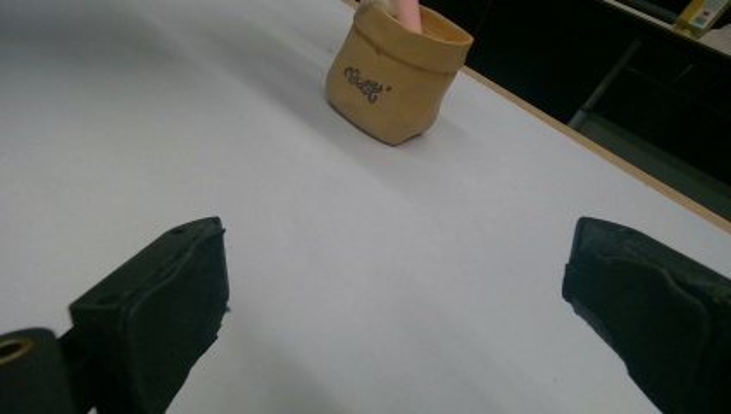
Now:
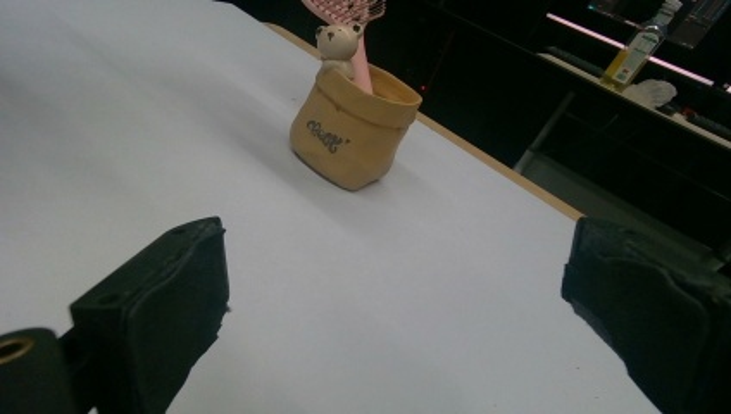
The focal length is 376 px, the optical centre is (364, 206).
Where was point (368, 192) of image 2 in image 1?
[410, 146]
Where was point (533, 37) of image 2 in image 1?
out of view
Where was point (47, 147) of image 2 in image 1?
[76, 97]
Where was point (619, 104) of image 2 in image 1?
[696, 52]
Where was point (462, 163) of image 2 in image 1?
[514, 117]
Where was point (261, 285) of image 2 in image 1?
[295, 242]
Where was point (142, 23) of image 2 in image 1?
out of view
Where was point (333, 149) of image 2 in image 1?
[373, 98]
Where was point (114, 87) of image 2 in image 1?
[143, 37]
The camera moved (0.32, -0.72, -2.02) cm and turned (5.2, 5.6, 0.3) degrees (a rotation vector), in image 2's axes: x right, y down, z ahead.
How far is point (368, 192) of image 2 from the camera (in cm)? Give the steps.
Match in image 1: (410, 146)
Lens distortion: small
Corrected for the turn = (410, 146) rotated by (-5.2, -5.6, -0.3) degrees = (373, 181)
Disparity in y = 181 - 192 = -11 px
Pixels from centre = 181 - 206 = -25 px
Depth = (focal length * move down - pixels from centre * move ahead) / disparity = (376 * (-0.72) - (-25) * (-2.02)) / (-11) = (-270.72 - 50.5) / (-11) = -321.22 / (-11) = 29.2 cm
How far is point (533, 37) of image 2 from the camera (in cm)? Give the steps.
Match in image 1: out of view, so can't triangulate
Depth by eye: about 146.4 cm
